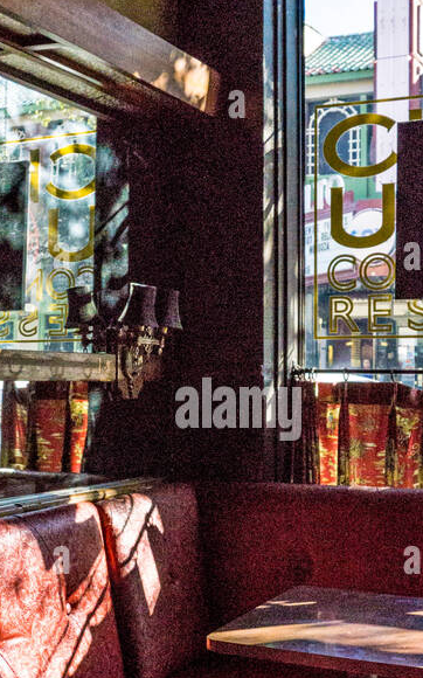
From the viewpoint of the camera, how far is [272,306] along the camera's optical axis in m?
4.34

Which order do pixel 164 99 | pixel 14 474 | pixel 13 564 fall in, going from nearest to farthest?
pixel 13 564
pixel 14 474
pixel 164 99

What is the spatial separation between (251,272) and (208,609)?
139 centimetres

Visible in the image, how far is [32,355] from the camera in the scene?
335 centimetres

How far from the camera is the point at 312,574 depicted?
147 inches

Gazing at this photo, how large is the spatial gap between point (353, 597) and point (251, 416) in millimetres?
1306

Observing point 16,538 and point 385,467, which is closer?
point 16,538

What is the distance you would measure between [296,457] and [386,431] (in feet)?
1.37

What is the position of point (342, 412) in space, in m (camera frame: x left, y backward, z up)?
(-0.54, -4.25, -0.30)

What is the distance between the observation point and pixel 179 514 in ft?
12.4

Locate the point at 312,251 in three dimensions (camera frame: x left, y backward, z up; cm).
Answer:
(-44, -450, 37)

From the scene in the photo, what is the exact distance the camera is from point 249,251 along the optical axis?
4.33m

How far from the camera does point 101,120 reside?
423 cm

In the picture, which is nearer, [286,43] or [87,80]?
[87,80]

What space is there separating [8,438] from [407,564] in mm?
1516

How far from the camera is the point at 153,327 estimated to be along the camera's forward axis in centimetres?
402

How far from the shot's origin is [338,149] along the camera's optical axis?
448cm

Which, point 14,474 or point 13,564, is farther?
point 14,474

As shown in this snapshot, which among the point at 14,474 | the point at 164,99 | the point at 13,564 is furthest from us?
the point at 164,99

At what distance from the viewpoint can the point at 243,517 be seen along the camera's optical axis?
3.91 meters

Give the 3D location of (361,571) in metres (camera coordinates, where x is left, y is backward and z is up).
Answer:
(-0.54, -3.65, -0.84)

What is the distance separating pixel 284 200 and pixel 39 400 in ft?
4.41

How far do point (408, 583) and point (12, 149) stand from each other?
83.9 inches
